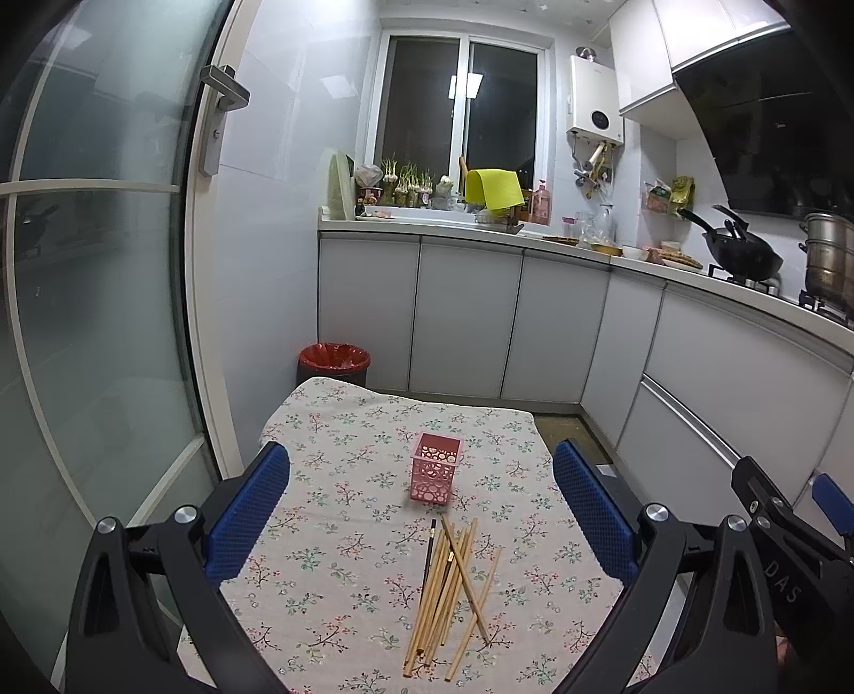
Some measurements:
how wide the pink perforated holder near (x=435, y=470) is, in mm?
About 69 millimeters
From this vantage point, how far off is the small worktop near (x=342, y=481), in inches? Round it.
About 22 inches
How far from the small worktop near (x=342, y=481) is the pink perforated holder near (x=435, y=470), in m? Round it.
About 0.18 meters
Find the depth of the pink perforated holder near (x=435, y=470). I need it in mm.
About 495 millimeters
